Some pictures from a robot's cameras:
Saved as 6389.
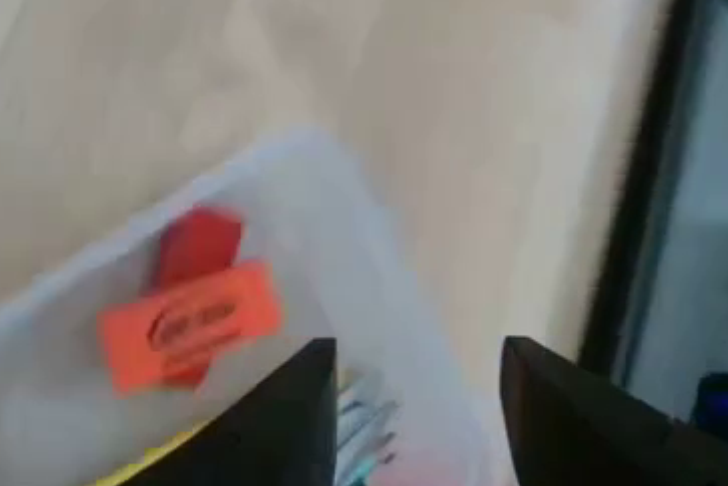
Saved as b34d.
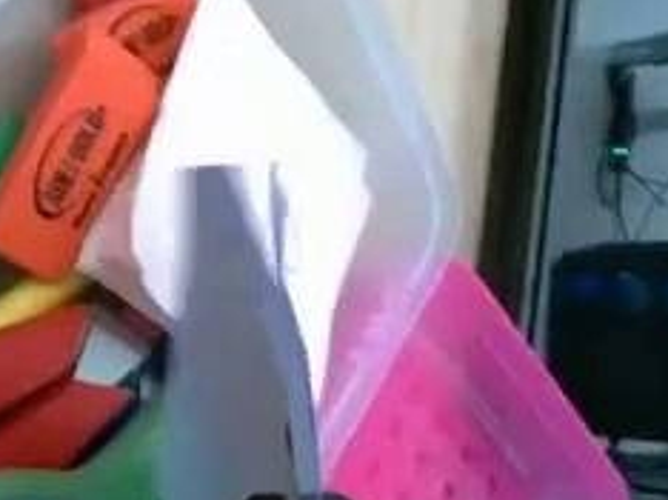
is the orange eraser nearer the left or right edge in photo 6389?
left
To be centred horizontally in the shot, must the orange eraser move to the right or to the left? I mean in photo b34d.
right
